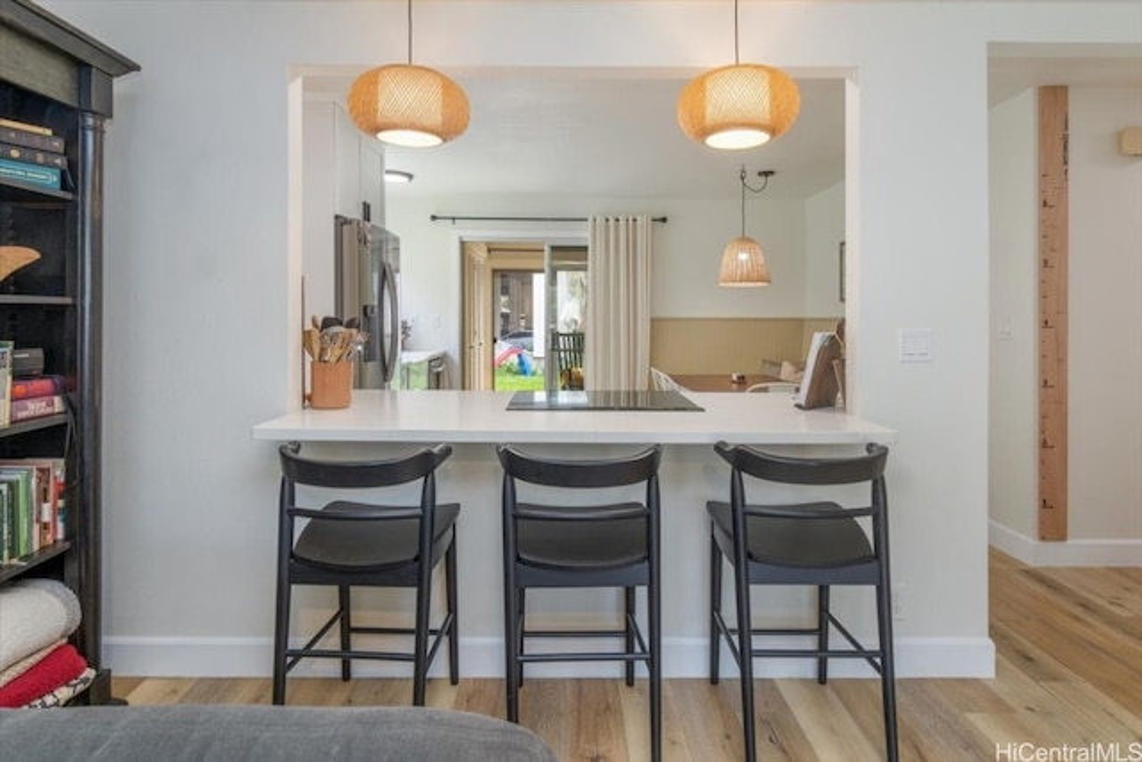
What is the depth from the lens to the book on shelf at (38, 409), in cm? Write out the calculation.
Edges: (10, 413), (64, 402)
Real span across the line of sight ≈ 14.8 cm
Span in the image = √((64 − 10)² + (413 − 402)²) = 55 px
Focal length ≈ 680 px
Distance from the camera = focal length × real span / span in the image = 680 × 14.8 / 55 = 183.0 cm
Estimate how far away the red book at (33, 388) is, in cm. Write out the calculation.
Edges: (11, 390), (63, 385)
Real span across the line of sight ≈ 14.1 cm
Span in the image = √((63 − 11)² + (390 − 385)²) = 52 px
Distance from the camera = focal length × real span / span in the image = 680 × 14.1 / 52 = 184.4 cm
